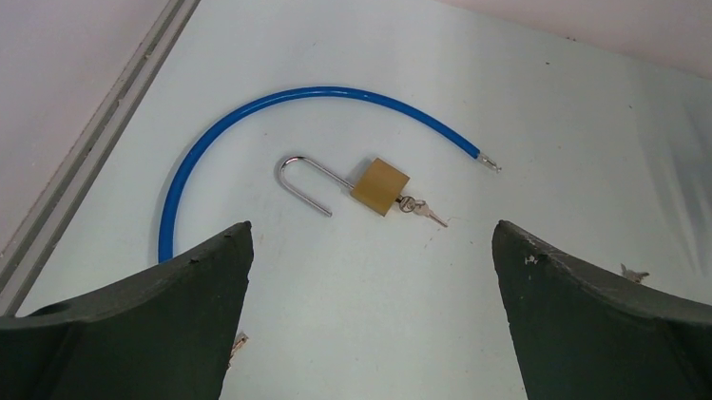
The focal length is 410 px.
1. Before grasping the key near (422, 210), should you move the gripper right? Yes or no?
Yes.
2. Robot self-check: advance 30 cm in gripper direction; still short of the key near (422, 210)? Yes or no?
No.
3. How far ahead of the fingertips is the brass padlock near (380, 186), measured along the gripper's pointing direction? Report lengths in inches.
7.9 in ahead.
